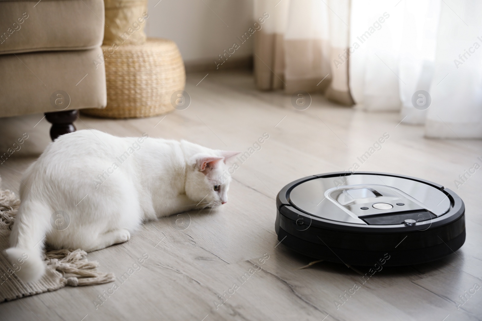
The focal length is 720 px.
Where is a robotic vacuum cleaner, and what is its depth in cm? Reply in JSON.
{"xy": [369, 218], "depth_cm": 136.2}
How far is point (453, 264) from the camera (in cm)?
137.4
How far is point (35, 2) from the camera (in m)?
1.743
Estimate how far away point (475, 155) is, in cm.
194.8
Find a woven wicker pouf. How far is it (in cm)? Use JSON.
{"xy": [142, 79], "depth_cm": 232.3}
